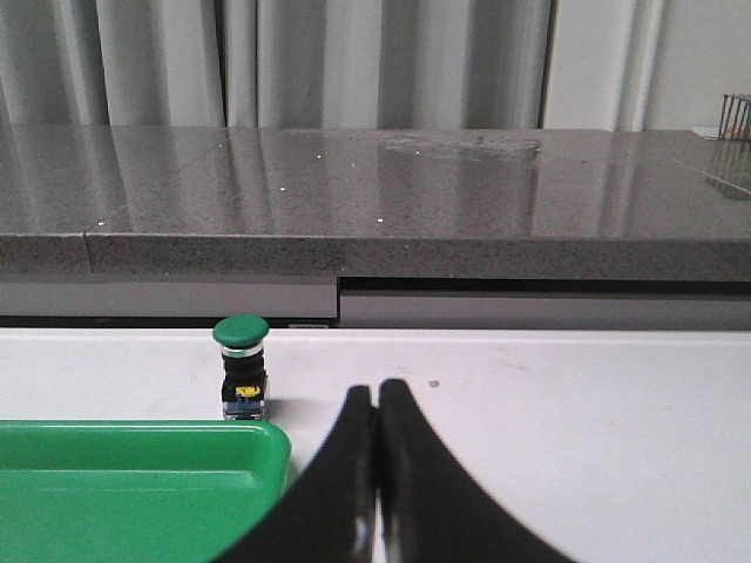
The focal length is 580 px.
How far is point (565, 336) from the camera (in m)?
0.56
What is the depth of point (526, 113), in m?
1.09
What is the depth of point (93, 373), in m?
0.49
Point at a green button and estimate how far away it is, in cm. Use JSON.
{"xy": [241, 331], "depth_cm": 40.1}
